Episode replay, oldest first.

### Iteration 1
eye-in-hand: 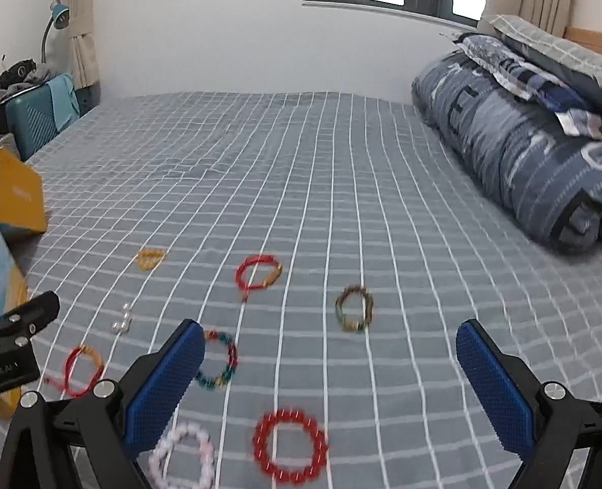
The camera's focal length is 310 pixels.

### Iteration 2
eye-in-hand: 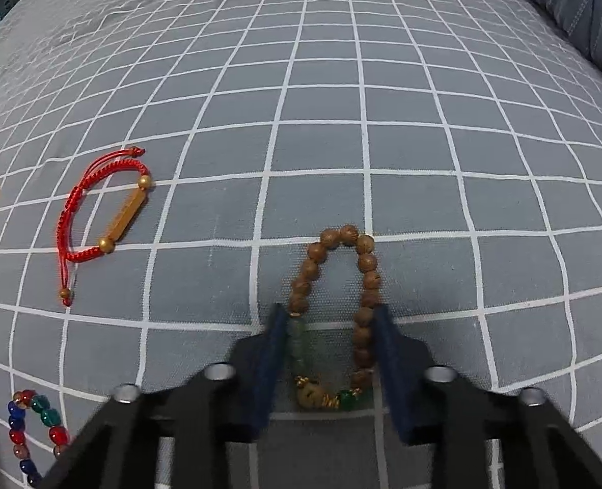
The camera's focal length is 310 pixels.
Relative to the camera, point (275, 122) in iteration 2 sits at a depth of 17.0cm.
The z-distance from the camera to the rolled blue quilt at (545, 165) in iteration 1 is 43.4cm.
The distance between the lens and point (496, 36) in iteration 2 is 23.2cm.
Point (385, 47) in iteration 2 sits 20.9cm from the camera.
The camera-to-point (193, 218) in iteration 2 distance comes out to 14.4cm.
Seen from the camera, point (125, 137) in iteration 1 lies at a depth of 90.4cm.
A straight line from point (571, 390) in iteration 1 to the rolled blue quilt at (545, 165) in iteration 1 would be 40.0cm long.
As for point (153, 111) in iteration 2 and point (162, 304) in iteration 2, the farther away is point (153, 111) in iteration 2.
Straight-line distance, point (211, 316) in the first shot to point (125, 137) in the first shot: 85.7cm.
